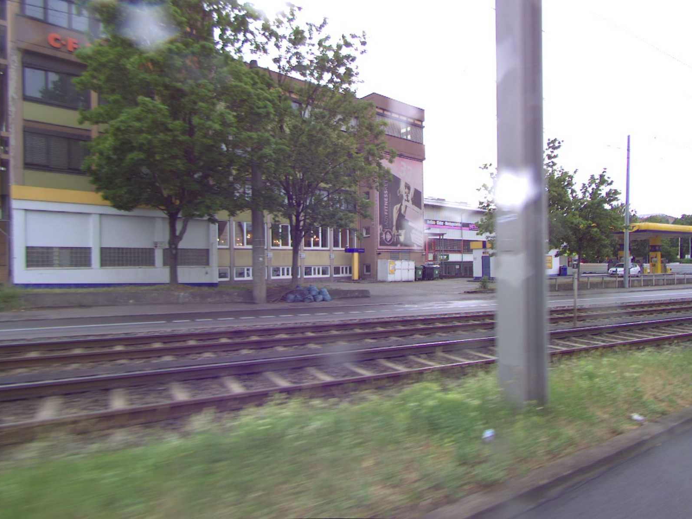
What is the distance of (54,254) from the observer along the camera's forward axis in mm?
20754

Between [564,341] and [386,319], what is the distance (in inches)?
166

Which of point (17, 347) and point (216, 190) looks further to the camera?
point (216, 190)

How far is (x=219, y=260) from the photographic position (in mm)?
30790

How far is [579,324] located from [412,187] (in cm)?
3151

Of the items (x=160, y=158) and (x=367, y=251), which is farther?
(x=367, y=251)

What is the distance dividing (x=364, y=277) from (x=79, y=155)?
78.0ft

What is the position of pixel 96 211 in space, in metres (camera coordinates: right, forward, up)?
(-12.90, 21.80, 2.37)

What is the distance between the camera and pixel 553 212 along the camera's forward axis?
26668mm

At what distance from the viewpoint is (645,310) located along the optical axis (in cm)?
1486

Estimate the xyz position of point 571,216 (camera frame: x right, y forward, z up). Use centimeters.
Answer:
(1587, 3026, 287)

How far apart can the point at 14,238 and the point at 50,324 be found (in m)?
10.8

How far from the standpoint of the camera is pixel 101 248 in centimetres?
2209

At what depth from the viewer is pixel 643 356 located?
5993mm

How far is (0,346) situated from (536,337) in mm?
8400

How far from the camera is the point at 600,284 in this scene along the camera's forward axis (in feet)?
112

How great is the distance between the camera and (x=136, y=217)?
2318 centimetres

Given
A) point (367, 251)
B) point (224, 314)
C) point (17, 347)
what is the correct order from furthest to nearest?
point (367, 251) > point (224, 314) > point (17, 347)

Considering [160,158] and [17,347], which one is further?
[160,158]

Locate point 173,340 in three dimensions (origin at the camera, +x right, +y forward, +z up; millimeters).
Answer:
(-3531, 8648, -1589)

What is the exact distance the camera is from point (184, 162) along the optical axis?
18.1 m

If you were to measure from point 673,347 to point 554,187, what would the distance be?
2215cm

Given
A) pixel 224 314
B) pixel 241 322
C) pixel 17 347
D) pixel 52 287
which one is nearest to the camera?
pixel 17 347
